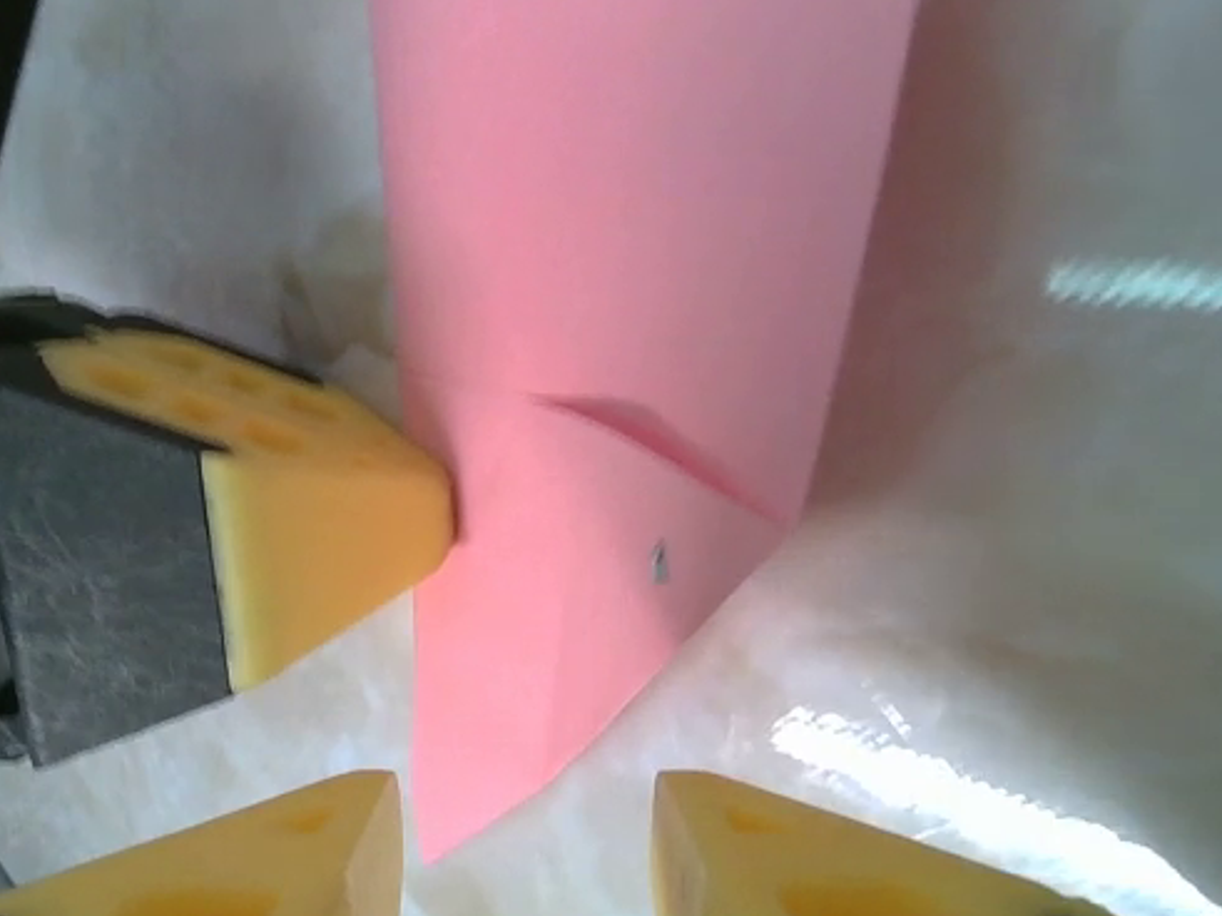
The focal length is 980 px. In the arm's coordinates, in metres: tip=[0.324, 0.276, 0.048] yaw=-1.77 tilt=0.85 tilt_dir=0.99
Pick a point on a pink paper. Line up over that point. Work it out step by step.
Pink paper: pixel (640, 38)
Where the gripper would land: (761, 697)
Error right in the picture ≈ -0.017 m
Error up in the picture ≈ 0.079 m
Picture right, in the arm's axes = (cos(yaw), sin(yaw)) = (cos(-1.77), sin(-1.77)) = (-0.198, -0.980)
Picture up, in the arm's axes = (-sin(yaw), cos(yaw)) = (0.980, -0.198)
Move = error right × picture right + error up × picture up = -0.017 × (-0.198, -0.980) + 0.079 × (0.980, -0.198) = (0.081, 0.001) m
Goal = tip + move = (0.324, 0.276) + (0.081, 0.001) = (0.405, 0.277) m
Length of the move = √(0.081² + 0.001²) = 0.081 m
Already lined up (within 0.02 m)? 0.081 ≥ 0.02, so no
